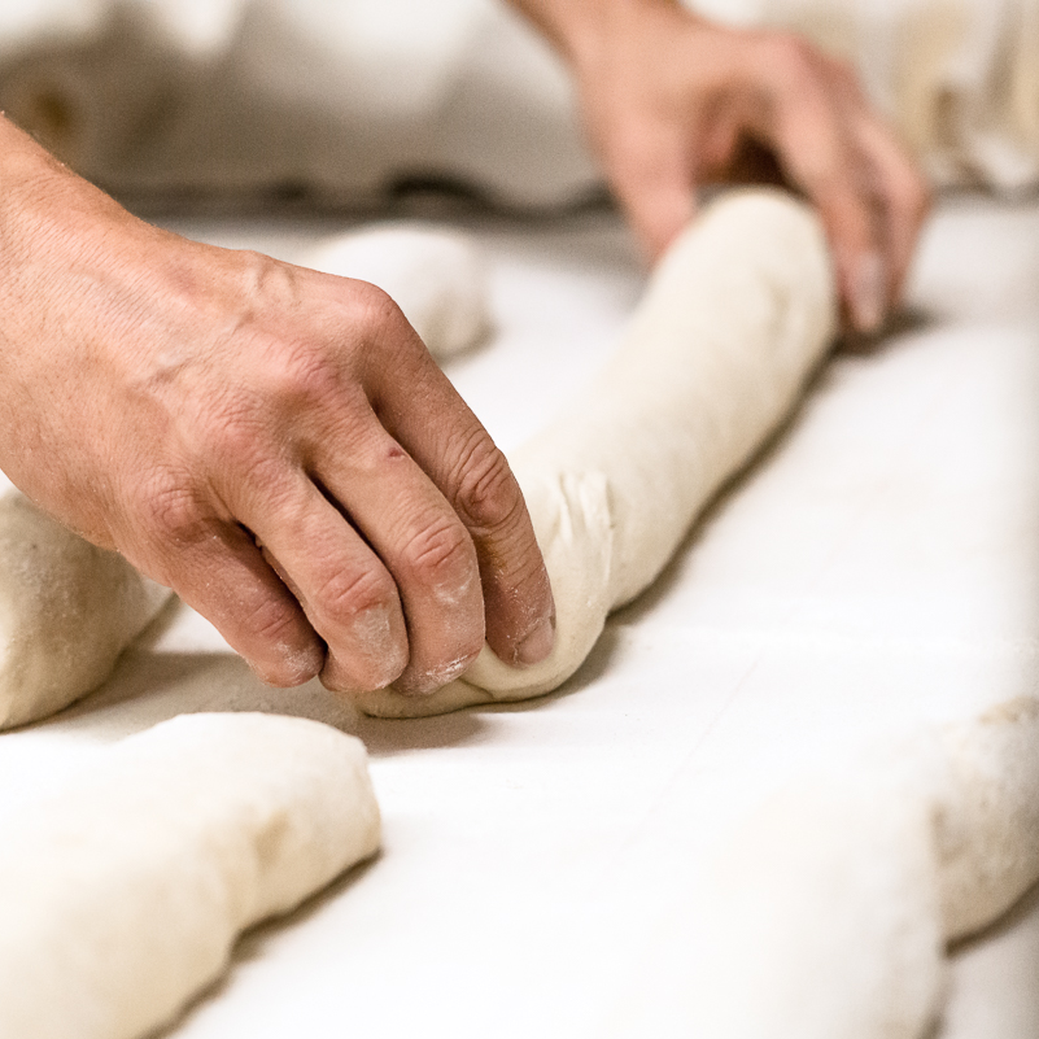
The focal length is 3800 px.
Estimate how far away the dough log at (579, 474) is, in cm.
109.4
